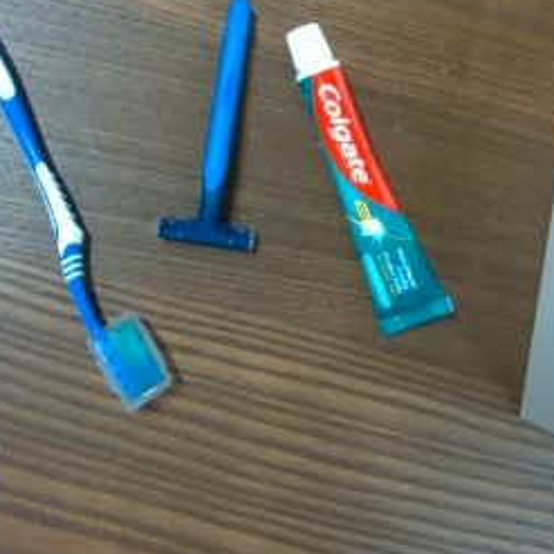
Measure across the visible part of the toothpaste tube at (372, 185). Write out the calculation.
Physical size: about 13.8 cm
Opposite edges: (322, 34), (419, 323)
Size in pixels = sqrt((419 - 322)^2 + (323 - 34)^2) = 305 px
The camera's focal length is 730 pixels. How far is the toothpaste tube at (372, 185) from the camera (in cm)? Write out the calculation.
Distance from the camera = focal length * physical size / size in pixels = 730 * 13.8 / 305 = 33.0 cm
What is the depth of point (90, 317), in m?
0.304
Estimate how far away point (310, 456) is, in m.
0.324
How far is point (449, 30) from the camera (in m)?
0.360
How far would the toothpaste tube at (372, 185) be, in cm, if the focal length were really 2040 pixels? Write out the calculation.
Distance from the camera = focal length * physical size / size in pixels = 2040 * 13.8 / 305 = 92.3 cm
